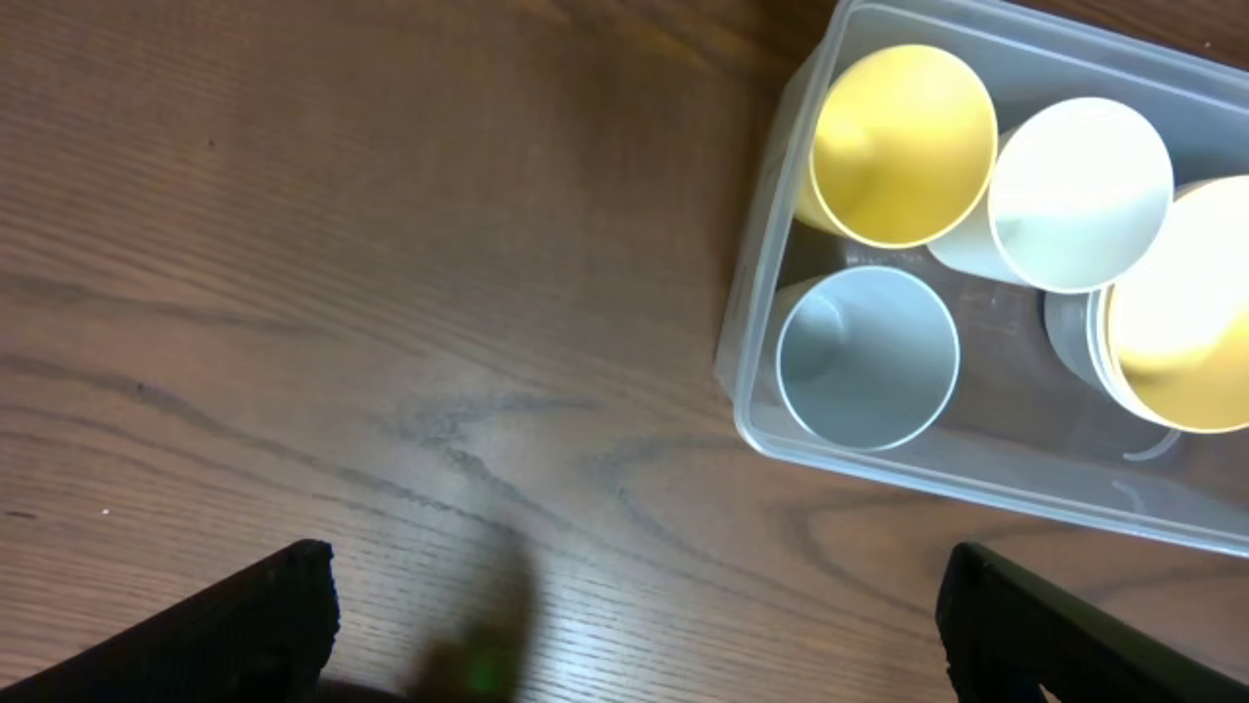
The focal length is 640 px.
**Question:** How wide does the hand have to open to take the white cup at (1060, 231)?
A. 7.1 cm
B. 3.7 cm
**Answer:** A

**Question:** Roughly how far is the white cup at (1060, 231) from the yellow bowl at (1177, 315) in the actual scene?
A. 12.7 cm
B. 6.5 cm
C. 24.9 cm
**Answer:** A

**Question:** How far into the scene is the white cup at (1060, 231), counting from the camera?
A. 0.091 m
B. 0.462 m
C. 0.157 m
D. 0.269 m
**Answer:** D

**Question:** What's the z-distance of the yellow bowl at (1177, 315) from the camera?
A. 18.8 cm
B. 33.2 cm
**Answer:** B

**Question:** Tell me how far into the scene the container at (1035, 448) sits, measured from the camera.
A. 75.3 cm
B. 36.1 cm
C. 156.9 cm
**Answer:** B

